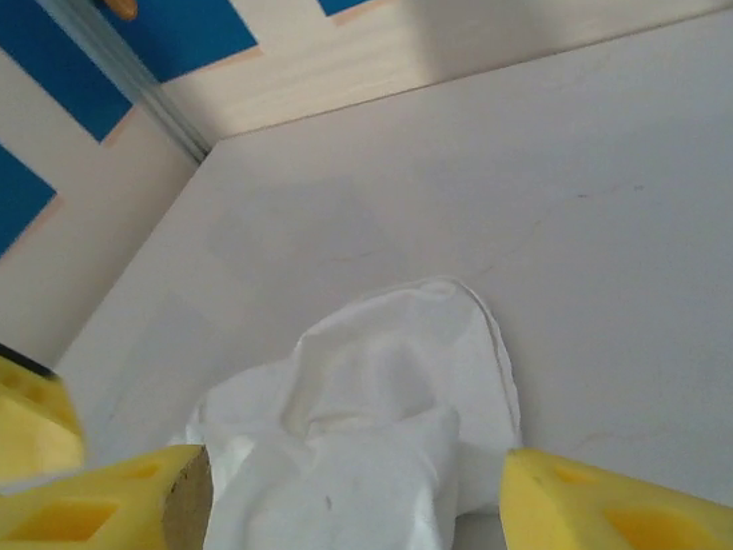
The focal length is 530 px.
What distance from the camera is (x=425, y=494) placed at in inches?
9.93

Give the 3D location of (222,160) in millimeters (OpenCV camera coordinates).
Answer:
(-240, -190, 868)

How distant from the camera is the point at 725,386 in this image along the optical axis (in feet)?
0.98

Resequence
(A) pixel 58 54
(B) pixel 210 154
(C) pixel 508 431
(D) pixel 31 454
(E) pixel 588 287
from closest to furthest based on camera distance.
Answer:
(D) pixel 31 454 < (C) pixel 508 431 < (E) pixel 588 287 < (A) pixel 58 54 < (B) pixel 210 154

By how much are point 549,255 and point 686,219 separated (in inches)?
3.75

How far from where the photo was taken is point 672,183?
1.320 feet

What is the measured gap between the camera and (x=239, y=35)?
0.73 metres

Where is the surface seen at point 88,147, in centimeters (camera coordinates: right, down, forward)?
(-43.9, -20.2, 81.4)

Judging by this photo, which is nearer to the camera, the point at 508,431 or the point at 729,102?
the point at 508,431

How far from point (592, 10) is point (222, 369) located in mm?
523

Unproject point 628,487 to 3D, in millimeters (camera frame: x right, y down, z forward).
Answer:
(38, 31, 75)

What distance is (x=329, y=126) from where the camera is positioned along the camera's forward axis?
750 millimetres

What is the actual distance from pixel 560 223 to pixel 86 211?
0.71 metres

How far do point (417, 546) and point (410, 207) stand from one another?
35.6 cm

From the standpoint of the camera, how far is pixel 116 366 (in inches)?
24.72

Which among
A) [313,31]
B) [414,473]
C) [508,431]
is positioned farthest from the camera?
[313,31]

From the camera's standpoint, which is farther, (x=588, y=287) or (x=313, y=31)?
(x=313, y=31)

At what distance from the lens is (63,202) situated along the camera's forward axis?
0.78 meters

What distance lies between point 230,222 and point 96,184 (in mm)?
273

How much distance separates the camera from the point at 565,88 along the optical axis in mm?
538

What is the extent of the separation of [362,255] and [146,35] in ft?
1.80

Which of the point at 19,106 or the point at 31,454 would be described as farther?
the point at 19,106

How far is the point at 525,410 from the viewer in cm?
34.5
